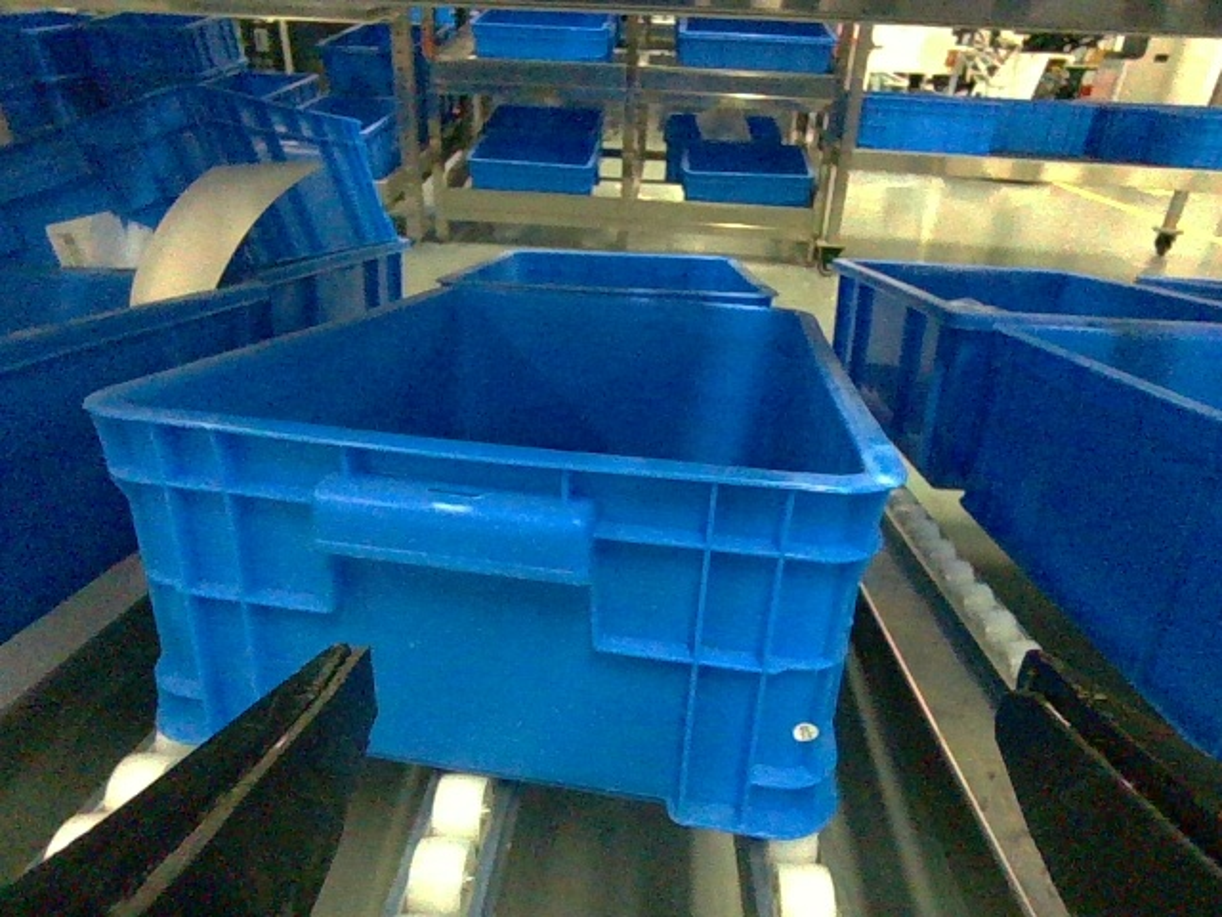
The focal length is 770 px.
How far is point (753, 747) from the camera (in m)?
0.32
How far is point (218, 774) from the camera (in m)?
0.07
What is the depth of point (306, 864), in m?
0.08
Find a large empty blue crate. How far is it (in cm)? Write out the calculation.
Pixel: (497, 631)
Opposite edges: (105, 455), (860, 579)
Size in the image = √((860 − 105)² + (579 − 455)²) = 765 px
Real size ≈ 31.1 cm
Depth = focal length × real size ÷ size in the image = 770 × 31.1 ÷ 765 = 31.3 cm
